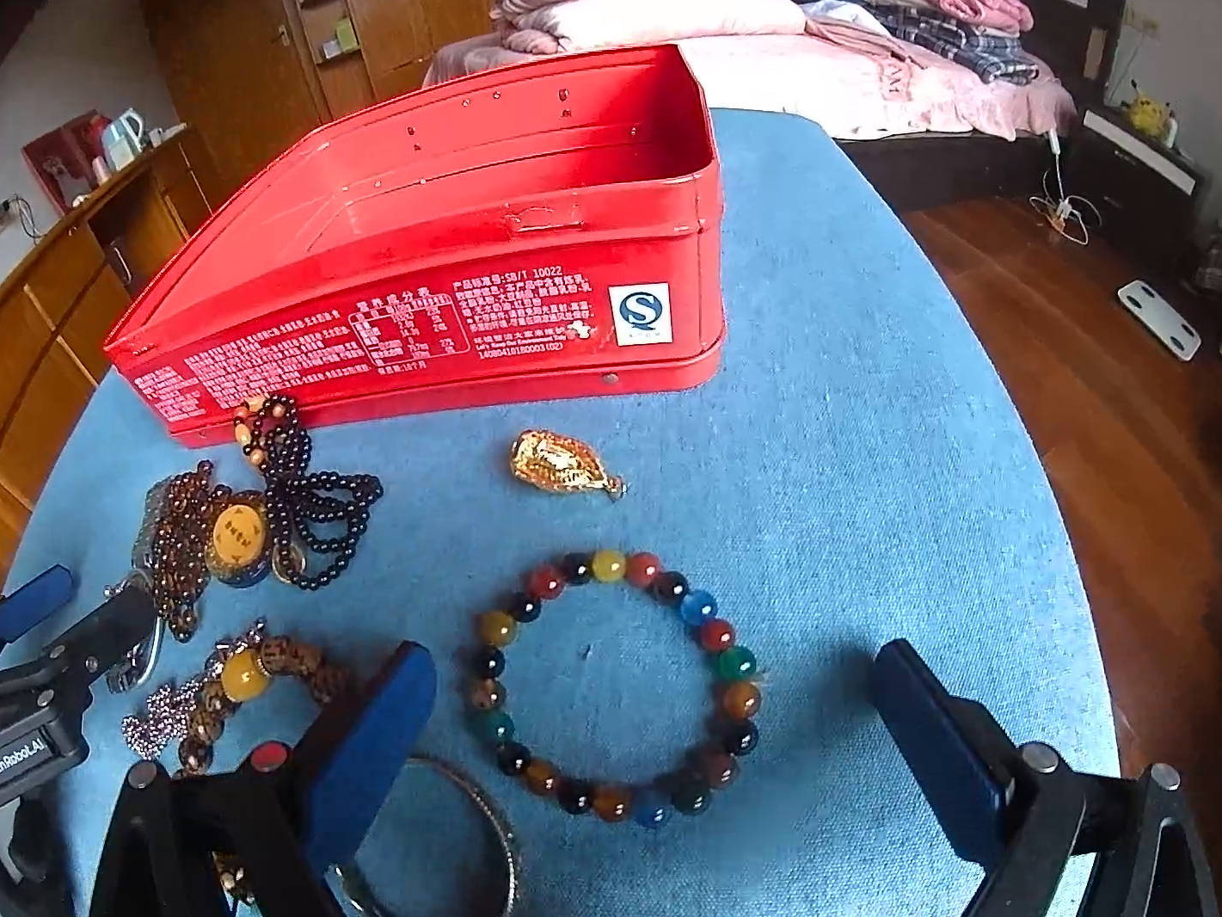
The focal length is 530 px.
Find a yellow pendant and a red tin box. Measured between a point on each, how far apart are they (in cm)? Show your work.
Yellow pendant: pixel (545, 459), depth ≈ 13.5 cm
Red tin box: pixel (512, 234), depth ≈ 10.8 cm
Difference across the image ≈ 5.1 cm
Depth difference = 13.5 − 10.8 = 2.7 cm
Total distance = √(difference across the image² + depth difference²) = √(5.1² + 2.7²) = 5.8 cm
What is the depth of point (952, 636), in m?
0.11
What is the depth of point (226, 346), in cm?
12.4
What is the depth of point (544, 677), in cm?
11.2
